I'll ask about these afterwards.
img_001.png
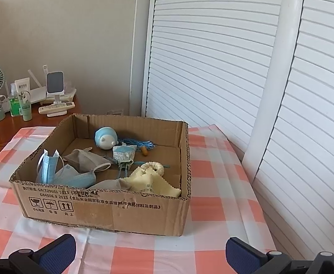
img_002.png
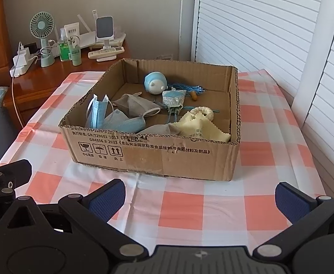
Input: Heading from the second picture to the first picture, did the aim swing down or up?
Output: Up
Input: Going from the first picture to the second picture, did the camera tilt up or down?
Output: Down
